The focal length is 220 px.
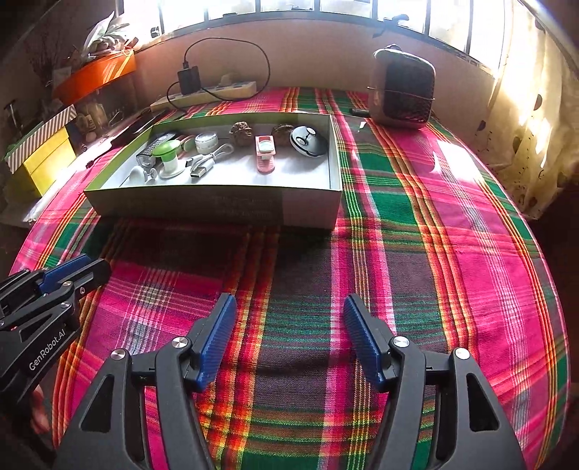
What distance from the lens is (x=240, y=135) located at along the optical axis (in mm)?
216

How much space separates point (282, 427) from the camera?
8.1cm

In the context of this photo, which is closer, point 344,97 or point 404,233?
point 404,233

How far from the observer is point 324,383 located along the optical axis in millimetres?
96

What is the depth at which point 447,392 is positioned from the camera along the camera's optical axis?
0.05 meters

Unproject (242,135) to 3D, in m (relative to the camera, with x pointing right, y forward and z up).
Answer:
(-0.049, 0.217, 0.115)

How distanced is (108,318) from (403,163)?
321 millimetres

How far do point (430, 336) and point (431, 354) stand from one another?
0.172ft

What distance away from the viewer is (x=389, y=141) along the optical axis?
0.851ft

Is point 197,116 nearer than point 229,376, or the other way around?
point 229,376

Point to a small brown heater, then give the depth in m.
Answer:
(405, 89), 0.241 m

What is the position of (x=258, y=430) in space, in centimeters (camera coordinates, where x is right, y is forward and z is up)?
(-1.5, 8.0, -9.3)

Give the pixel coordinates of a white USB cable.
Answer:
(206, 162)

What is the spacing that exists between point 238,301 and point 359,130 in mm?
278

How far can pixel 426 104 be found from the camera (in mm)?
253

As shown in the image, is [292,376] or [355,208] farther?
[355,208]

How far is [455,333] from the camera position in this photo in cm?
10.5

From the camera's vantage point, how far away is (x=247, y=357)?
4.13 inches

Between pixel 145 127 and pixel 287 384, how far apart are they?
442 millimetres
